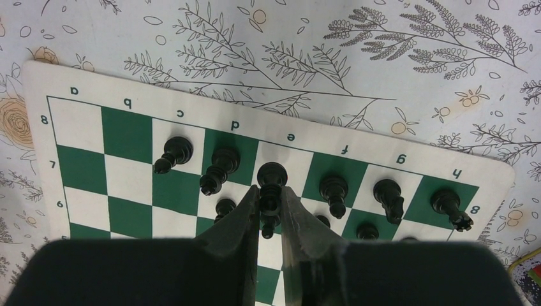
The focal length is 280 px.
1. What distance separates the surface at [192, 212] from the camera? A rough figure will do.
About 8 in
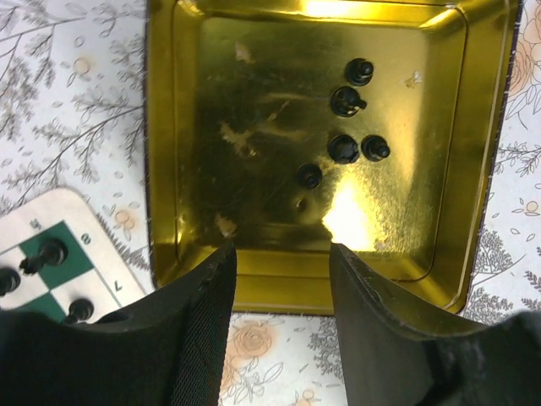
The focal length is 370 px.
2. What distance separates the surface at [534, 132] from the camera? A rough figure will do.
About 9 in
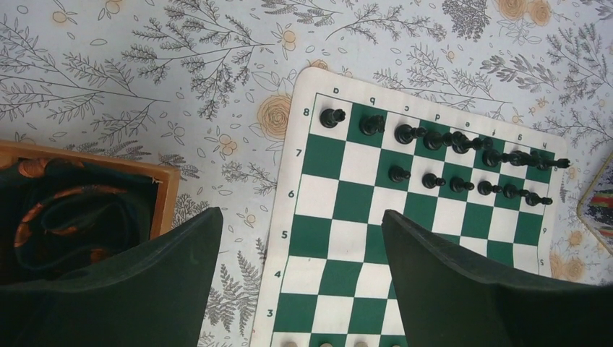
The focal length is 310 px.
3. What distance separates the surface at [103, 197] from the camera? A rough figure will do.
About 8 in
